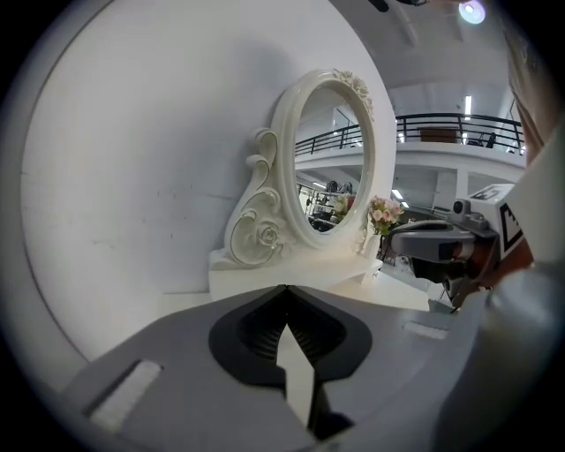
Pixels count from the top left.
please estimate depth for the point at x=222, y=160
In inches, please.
Roughly 10 inches.
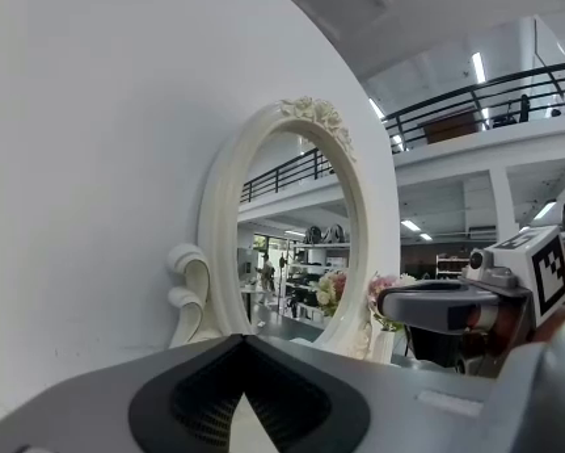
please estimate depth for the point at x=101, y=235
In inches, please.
Roughly 8 inches.
